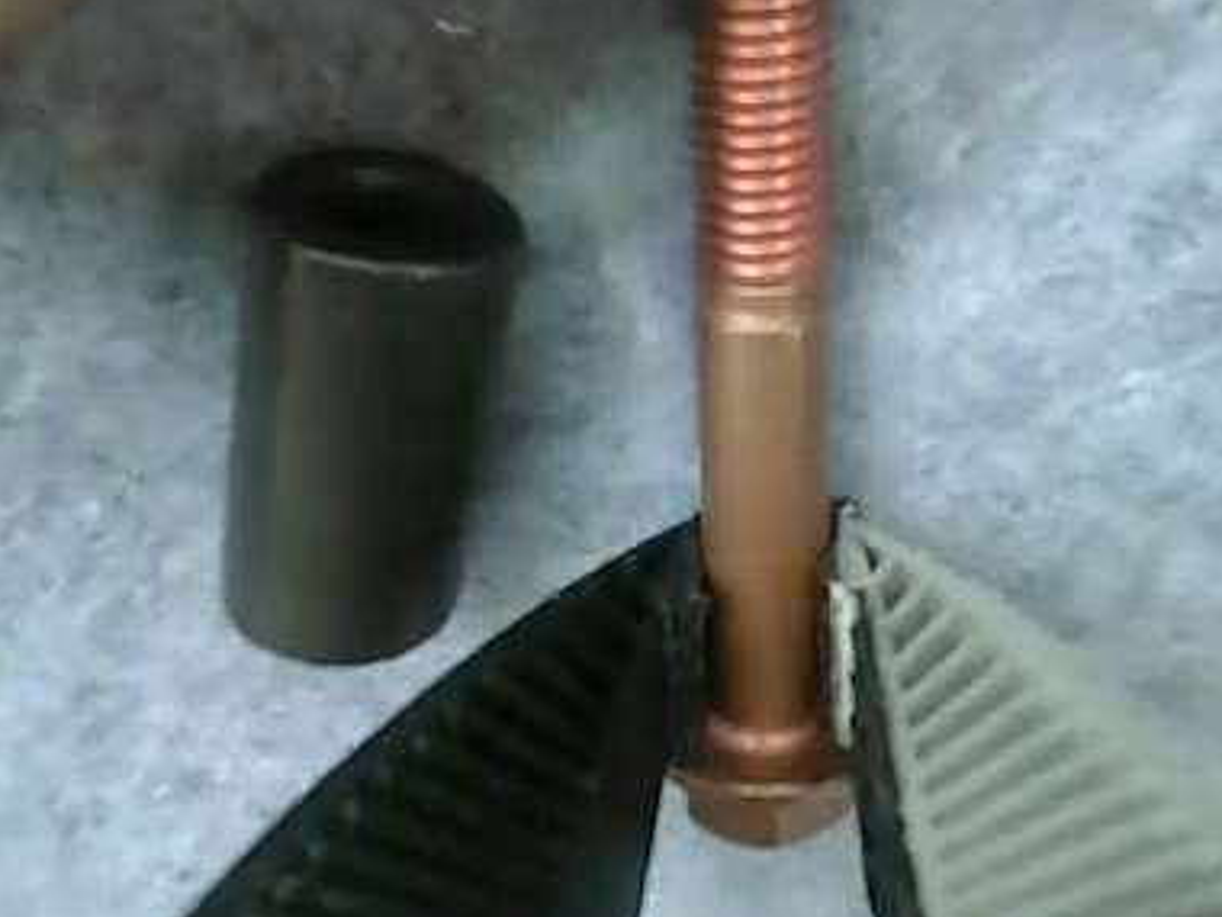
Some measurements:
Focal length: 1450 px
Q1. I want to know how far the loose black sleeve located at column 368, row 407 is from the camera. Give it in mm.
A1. Estimated at 97 mm.

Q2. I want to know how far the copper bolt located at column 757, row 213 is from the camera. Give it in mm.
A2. Estimated at 101 mm.

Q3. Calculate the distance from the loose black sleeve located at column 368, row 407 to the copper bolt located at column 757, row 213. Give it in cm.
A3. Estimated: 2.9 cm.

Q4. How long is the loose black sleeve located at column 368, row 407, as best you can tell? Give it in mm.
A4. About 38 mm, I think.

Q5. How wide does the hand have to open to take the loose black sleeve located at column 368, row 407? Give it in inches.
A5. I'd estimate 0.7 in.

